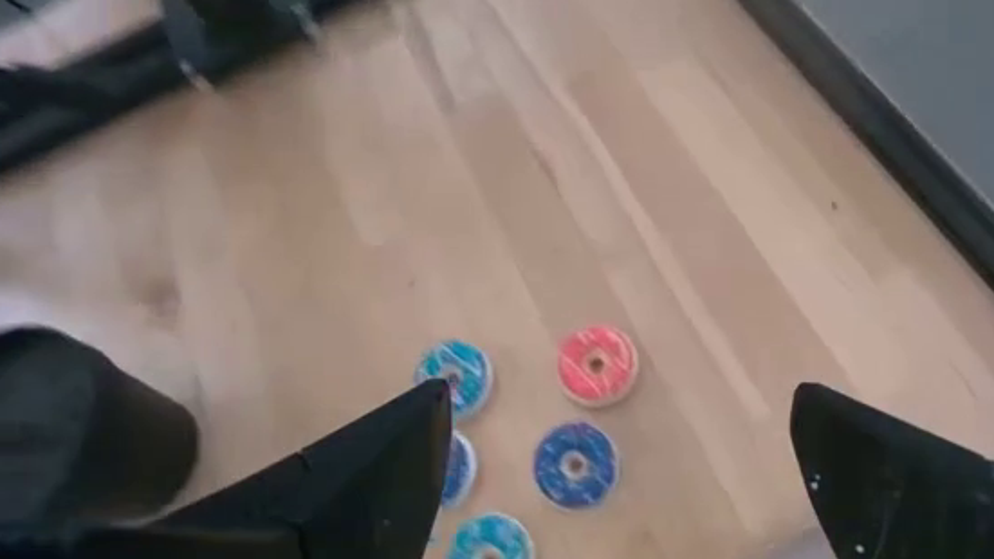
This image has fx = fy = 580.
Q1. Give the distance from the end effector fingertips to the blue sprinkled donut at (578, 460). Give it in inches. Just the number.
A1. 9.0

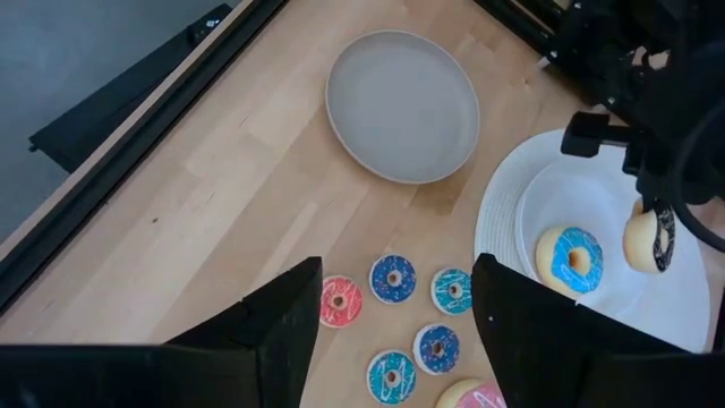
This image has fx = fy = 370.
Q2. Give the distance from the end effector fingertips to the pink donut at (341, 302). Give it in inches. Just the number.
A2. 10.2

